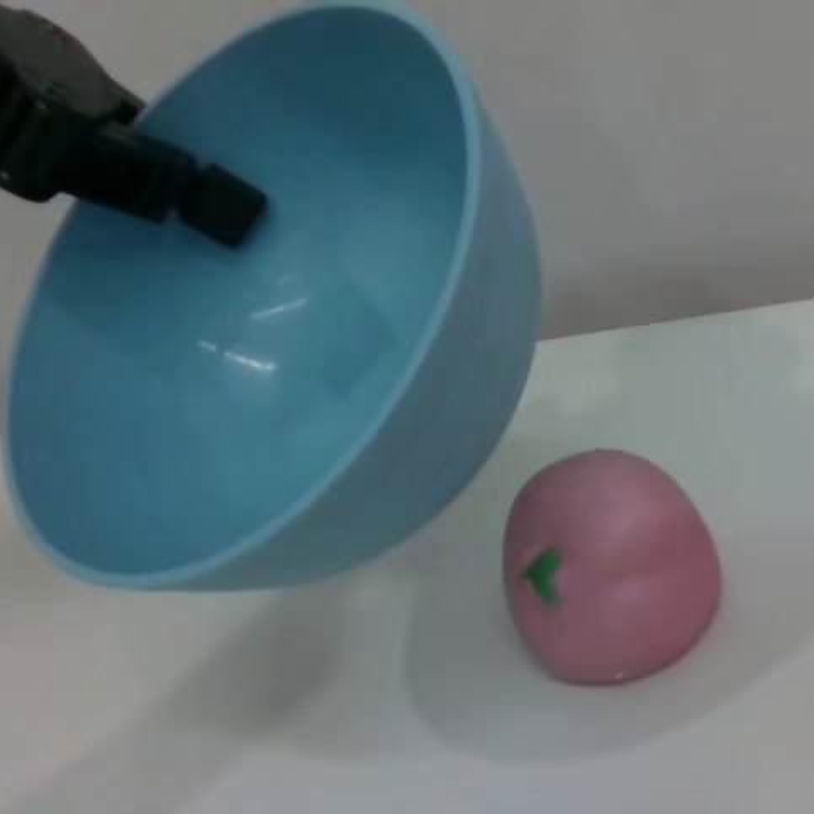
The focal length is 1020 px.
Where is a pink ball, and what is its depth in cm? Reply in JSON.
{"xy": [611, 565], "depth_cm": 26.5}
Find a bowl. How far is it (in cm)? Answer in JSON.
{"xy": [285, 306], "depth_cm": 33.2}
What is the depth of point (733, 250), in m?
0.436
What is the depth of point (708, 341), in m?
0.408
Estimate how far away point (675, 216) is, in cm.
43.7
